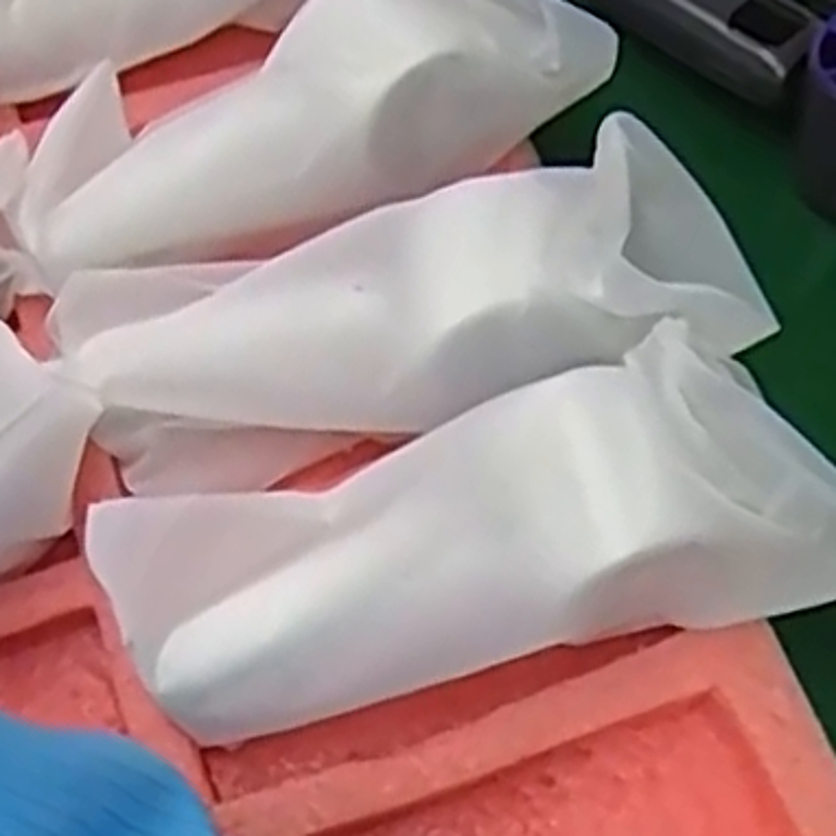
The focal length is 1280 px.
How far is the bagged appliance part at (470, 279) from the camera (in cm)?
37.4
